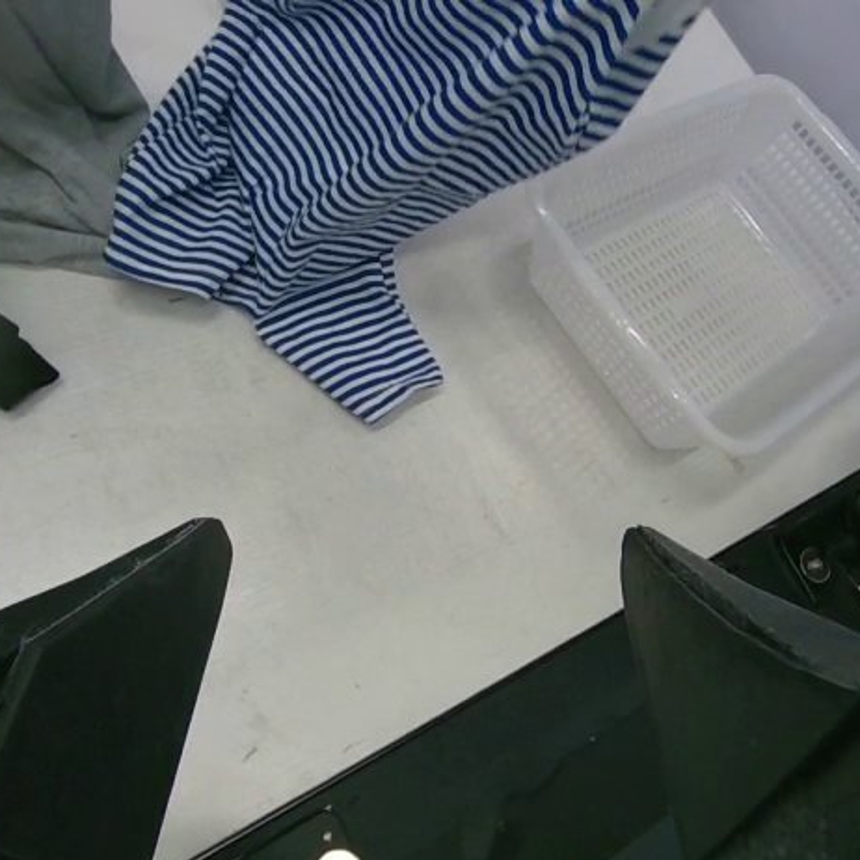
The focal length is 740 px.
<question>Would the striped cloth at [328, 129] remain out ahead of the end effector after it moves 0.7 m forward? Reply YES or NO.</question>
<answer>NO</answer>
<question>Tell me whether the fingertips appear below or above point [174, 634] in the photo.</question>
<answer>above</answer>
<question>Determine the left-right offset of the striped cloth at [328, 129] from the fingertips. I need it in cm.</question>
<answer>left: 7.8</answer>
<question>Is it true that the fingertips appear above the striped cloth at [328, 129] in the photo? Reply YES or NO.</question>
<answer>NO</answer>
